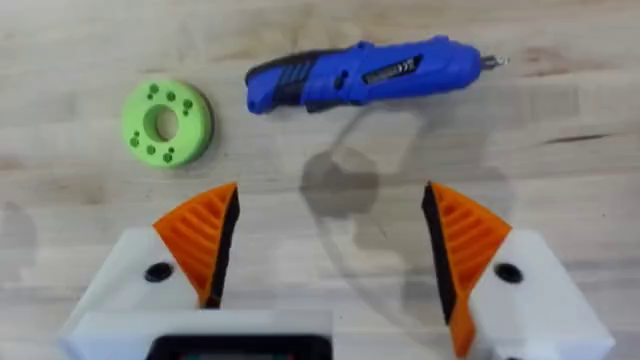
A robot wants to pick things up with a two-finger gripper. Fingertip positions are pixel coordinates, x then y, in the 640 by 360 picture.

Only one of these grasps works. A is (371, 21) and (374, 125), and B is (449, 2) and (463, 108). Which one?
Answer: A

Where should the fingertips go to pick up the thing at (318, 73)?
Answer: [[350, 33], [356, 119]]

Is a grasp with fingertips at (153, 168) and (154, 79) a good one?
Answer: Yes

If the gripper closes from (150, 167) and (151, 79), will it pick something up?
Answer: Yes

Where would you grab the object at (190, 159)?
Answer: [[171, 122], [173, 71]]

